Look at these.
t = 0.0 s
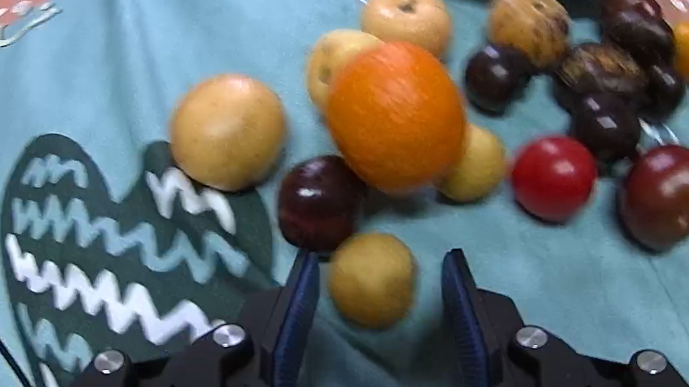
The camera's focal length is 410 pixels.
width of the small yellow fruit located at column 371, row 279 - 2.6 centimeters
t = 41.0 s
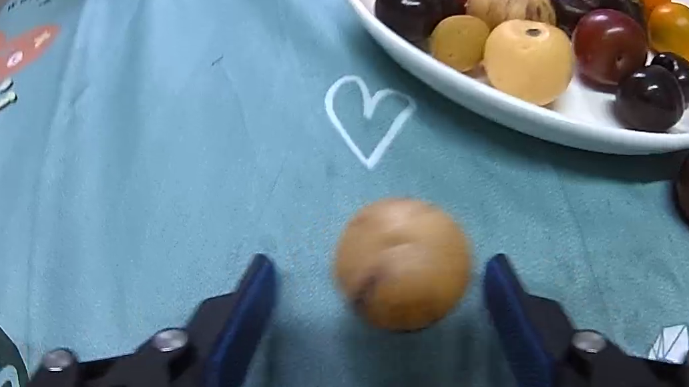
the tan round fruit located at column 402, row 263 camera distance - 10.3 centimeters
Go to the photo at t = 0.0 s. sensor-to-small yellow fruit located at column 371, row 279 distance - 10.8 centimeters
